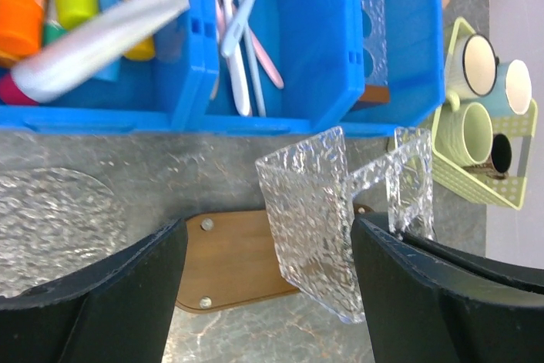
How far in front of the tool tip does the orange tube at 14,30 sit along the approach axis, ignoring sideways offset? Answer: 0.139 m
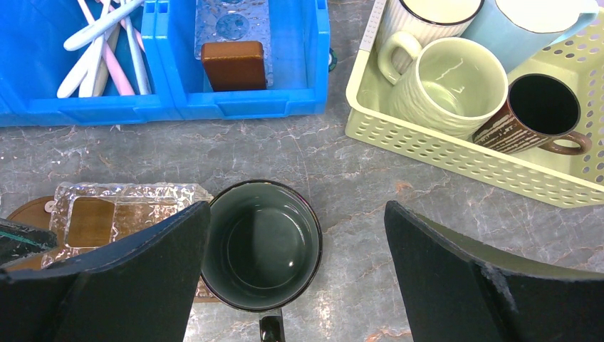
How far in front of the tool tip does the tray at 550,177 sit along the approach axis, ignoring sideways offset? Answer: 0.092 m
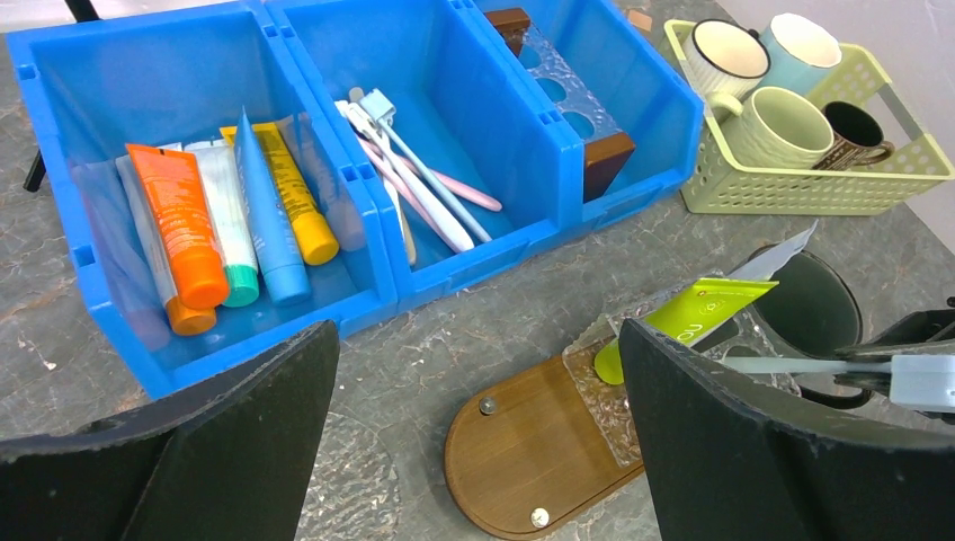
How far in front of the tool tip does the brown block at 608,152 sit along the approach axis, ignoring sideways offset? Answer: 0.255 m
